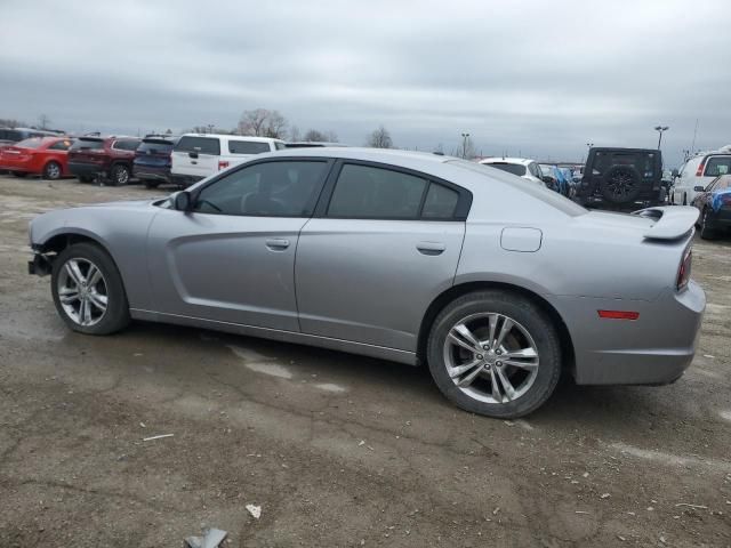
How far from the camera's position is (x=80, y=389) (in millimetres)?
3715

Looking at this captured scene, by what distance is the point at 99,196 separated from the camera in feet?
53.1

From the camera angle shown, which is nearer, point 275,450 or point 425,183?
point 275,450

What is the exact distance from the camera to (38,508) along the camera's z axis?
2545mm

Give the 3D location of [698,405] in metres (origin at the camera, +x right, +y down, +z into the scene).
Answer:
(2.13, 0.84, 3.98)

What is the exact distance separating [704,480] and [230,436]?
239 cm

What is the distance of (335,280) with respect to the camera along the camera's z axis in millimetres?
3816

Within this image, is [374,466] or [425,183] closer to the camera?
[374,466]

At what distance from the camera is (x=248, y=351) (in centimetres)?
452

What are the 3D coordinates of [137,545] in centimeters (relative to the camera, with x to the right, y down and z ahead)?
(-87, 103, 237)

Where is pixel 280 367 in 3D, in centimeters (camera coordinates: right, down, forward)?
(-58, 63, 424)

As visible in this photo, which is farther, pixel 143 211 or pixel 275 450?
pixel 143 211

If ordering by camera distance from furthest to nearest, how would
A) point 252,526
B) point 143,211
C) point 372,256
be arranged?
point 143,211
point 372,256
point 252,526

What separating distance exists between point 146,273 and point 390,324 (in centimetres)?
182

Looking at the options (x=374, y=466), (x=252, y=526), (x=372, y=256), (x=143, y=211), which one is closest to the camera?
(x=252, y=526)

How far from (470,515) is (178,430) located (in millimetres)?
1561

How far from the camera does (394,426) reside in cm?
347

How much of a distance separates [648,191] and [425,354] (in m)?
11.7

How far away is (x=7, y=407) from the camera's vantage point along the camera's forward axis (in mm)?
3422

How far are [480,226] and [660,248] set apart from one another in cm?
95

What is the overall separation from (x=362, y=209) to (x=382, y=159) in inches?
14.8

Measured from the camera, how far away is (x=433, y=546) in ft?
8.05

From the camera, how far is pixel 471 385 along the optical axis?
369 cm
